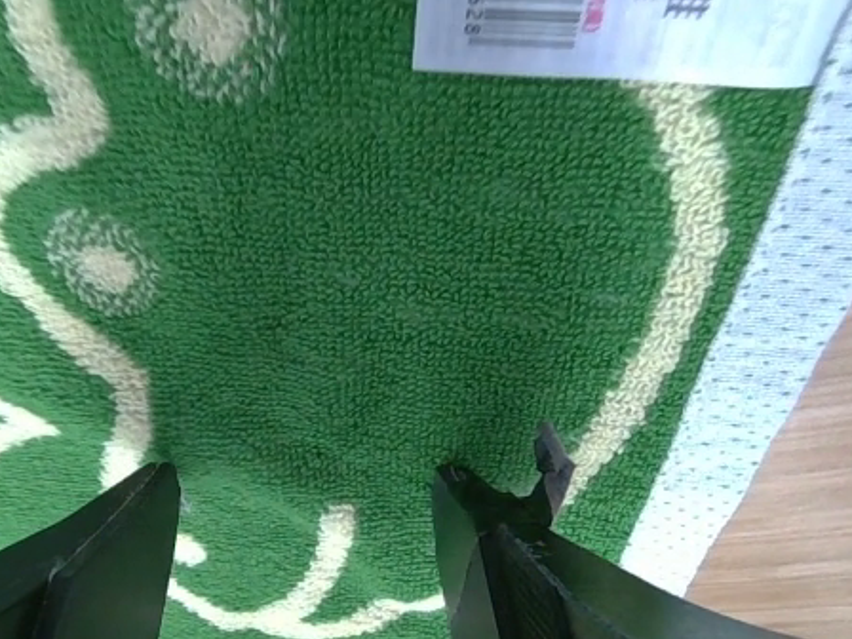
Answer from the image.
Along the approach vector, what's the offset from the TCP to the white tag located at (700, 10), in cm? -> I'd say 0.9 cm.
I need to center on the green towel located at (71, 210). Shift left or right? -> Pretty sure it's left.
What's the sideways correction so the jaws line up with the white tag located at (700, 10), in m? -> It's 0.048 m to the right.
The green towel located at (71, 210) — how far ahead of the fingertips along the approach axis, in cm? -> About 1.8 cm.
